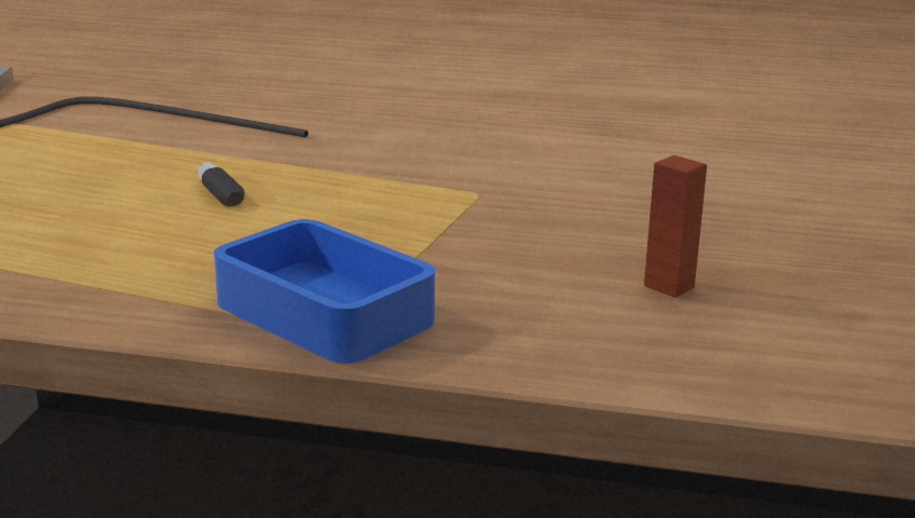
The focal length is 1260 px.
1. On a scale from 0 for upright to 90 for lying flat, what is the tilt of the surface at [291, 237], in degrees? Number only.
0
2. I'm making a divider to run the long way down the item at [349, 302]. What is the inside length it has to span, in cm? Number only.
9.2
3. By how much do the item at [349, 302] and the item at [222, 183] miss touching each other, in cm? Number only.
9.7
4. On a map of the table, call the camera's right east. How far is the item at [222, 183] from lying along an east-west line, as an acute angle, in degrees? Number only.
62
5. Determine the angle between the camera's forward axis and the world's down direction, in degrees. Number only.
66
